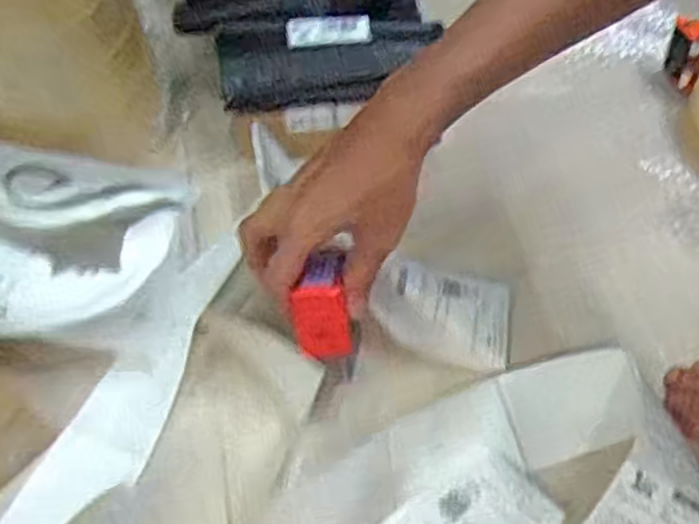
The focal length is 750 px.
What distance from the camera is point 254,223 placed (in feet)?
1.760

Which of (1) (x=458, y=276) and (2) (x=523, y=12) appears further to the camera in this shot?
(1) (x=458, y=276)

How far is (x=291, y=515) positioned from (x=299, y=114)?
0.354 metres

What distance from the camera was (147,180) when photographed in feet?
2.155

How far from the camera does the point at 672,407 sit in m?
0.556

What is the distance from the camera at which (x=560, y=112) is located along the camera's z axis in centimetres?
81.0

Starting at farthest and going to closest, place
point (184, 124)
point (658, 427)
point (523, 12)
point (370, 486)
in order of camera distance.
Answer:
point (184, 124) → point (370, 486) → point (658, 427) → point (523, 12)

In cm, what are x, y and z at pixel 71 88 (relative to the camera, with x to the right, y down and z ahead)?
(-22.5, -14.2, 63.5)

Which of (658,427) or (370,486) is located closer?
(658,427)

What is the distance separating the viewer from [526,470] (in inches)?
21.74

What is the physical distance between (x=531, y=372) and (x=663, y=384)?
115 millimetres

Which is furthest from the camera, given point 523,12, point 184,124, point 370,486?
point 184,124

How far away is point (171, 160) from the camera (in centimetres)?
74.3

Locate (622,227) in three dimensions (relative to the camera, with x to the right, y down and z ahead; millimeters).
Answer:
(250, -32, 669)

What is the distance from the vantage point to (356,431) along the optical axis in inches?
22.10

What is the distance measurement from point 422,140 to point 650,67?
1.476 ft

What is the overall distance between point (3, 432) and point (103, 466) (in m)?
0.081

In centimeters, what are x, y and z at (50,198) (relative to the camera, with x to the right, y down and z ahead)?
(-23.7, -5.1, 62.5)

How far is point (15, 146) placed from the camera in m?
0.656

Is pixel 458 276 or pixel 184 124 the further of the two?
pixel 184 124

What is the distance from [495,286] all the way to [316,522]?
0.240 meters

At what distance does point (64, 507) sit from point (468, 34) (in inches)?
17.41

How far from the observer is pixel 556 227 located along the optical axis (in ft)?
2.215
